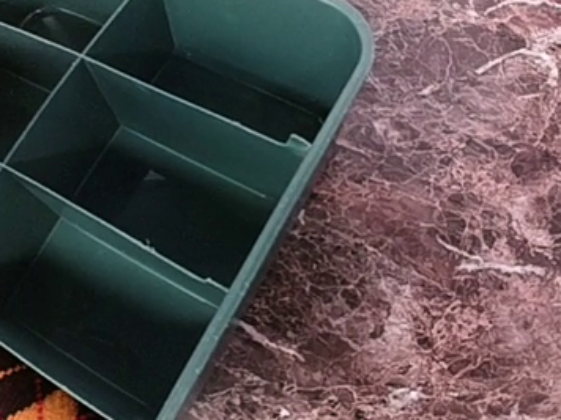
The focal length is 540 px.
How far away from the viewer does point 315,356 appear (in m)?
0.244

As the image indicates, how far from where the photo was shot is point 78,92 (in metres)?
0.233

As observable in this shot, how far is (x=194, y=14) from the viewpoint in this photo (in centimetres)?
25.9

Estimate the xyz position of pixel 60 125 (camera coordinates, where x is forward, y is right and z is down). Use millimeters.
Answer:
(231, -100, -39)

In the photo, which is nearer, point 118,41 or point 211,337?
point 211,337

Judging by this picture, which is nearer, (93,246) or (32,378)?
(32,378)

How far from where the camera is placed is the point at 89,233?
0.258m

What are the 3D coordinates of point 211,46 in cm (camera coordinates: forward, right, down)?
(27.7, -3.6, -8.7)

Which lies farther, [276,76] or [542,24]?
[542,24]

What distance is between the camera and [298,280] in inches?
10.09

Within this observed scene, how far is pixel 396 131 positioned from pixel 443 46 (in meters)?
0.068

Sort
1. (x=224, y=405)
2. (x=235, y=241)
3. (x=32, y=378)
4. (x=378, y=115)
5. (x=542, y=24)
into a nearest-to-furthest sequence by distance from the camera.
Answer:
1. (x=32, y=378)
2. (x=224, y=405)
3. (x=235, y=241)
4. (x=378, y=115)
5. (x=542, y=24)

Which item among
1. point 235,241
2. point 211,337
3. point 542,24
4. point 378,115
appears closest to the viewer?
point 211,337

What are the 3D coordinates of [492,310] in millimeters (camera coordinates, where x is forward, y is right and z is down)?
(249, 104, 50)

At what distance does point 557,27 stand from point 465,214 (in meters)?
0.155

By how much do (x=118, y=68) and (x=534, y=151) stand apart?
0.227 metres

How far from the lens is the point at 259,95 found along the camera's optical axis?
0.950ft

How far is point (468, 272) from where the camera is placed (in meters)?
0.256

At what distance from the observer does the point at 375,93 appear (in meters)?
0.290

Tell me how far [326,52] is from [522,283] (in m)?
0.149

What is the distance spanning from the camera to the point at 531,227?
10.35 inches

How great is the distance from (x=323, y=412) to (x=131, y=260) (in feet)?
0.387

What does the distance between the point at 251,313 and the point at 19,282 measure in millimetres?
122
